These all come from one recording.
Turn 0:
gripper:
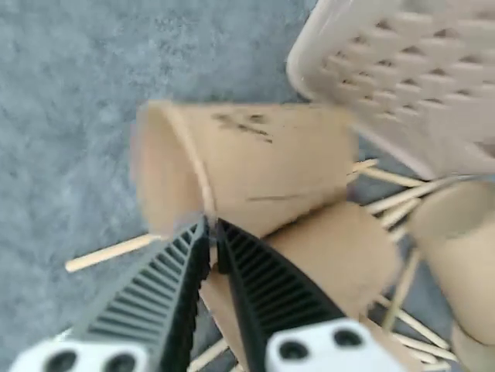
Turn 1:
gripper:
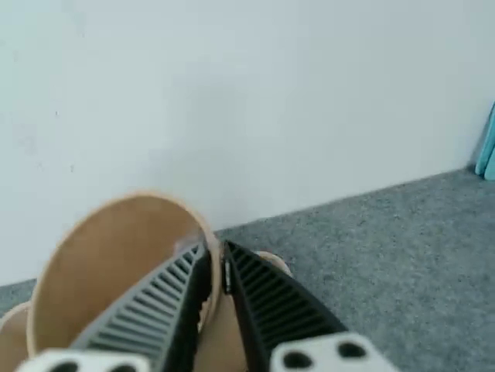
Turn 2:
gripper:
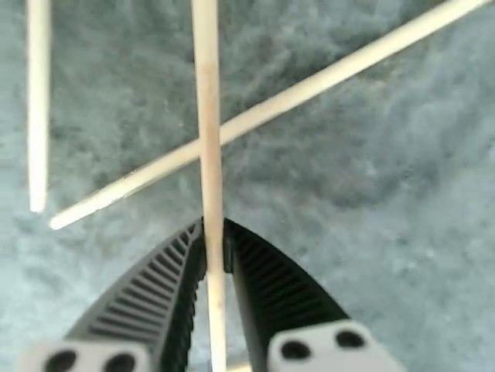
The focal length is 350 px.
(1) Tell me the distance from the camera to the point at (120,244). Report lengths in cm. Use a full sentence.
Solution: Looking through the camera, the point at (120,244) is about 14.0 centimeters away.
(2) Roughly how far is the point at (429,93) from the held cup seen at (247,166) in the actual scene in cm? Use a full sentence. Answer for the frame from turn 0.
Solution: Taking depth into account, the point at (429,93) and the held cup seen at (247,166) are 9.6 centimeters apart.
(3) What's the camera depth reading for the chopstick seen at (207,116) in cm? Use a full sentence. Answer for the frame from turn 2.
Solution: The estimated depth of the chopstick seen at (207,116) from the camera is 11.3 centimeters.
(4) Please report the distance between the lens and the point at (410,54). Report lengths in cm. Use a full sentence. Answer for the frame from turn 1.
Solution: The camera is separated from the point at (410,54) by 34.8 centimeters.
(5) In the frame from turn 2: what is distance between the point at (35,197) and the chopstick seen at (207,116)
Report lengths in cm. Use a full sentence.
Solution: A string stretched from the point at (35,197) to the chopstick seen at (207,116) would measure 7.3 centimeters.
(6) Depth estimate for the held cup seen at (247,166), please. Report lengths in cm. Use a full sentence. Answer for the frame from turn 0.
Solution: The distance between the camera and the held cup seen at (247,166) comes out to 14.5 centimeters.
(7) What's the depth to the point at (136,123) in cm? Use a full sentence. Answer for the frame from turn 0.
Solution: Judging by eye, the point at (136,123) is 18.9 centimeters from the camera.
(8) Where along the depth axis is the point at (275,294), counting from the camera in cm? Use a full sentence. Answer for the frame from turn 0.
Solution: The range from the camera to the point at (275,294) is 9.3 centimeters.
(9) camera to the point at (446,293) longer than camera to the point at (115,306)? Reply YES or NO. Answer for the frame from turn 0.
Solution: YES
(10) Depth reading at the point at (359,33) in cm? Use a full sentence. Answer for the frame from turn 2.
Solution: The point at (359,33) lies at roughly 10.6 centimeters from the camera.
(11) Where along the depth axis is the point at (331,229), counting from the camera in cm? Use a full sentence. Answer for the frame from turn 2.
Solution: The distance between the lens and the point at (331,229) is 13.8 centimeters.
